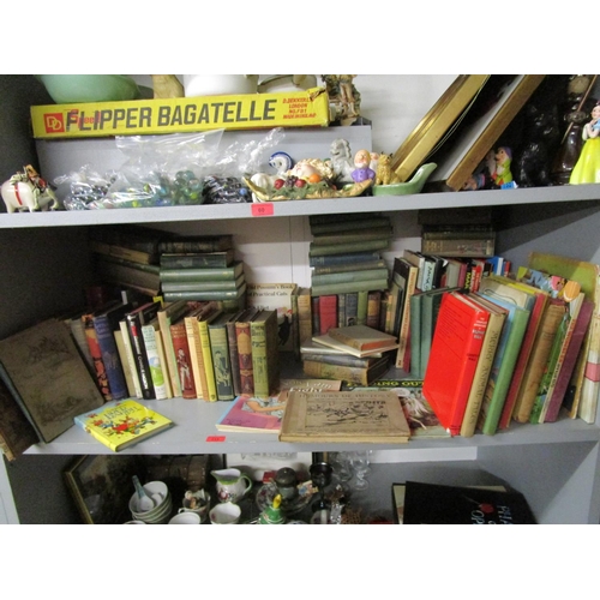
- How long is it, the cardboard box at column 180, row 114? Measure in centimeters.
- 54.4 cm.
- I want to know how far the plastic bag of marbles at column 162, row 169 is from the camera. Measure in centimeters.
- 75.6 cm.
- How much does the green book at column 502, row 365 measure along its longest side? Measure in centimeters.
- 22.0 cm.
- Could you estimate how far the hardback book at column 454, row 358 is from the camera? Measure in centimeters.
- 70.7 cm.
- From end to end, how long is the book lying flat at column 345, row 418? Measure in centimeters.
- 22.1 cm.
